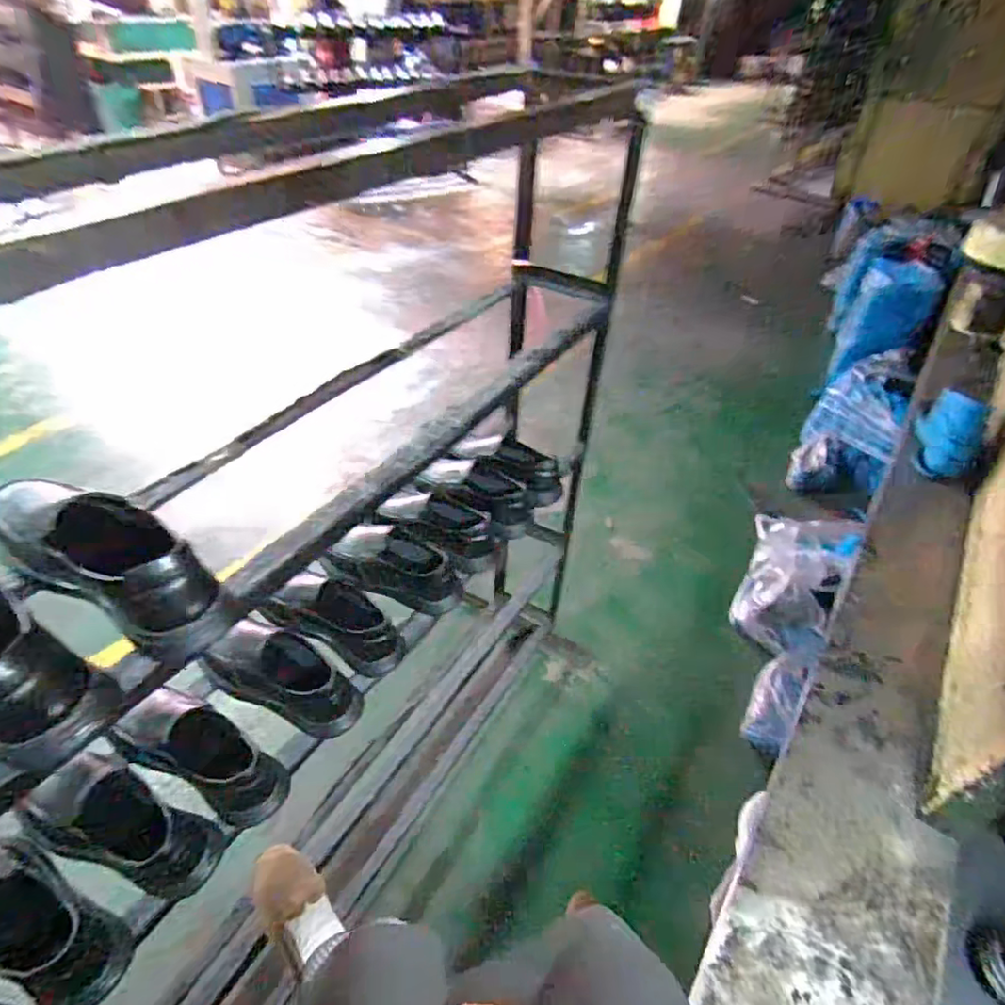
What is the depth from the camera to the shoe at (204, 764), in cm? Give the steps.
Opposite edges: (133, 709), (280, 806)
Physical span across the view ≈ 21.0 cm
Span in the image = √((280 − 133)² + (806 − 709)²) = 176 px
Focal length ≈ 590 px
Distance = focal length × physical span ÷ span in the image = 590 × 21.0 ÷ 176 = 70.4 cm
